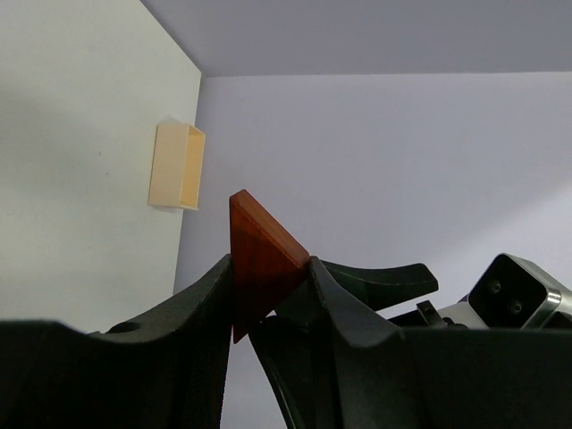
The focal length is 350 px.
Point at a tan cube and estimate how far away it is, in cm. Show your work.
Location: (180, 143)
Endpoints: (172, 206), (181, 123)
Apparent size = sqrt((181 - 172)^2 + (206 - 123)^2) = 83 px
Real size ≈ 16.5 cm
Distance = focal length * real size / apparent size = 350 * 16.5 / 83 = 69.6 cm
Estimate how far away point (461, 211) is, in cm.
74.8
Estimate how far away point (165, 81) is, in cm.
72.5
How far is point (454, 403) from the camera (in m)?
0.029
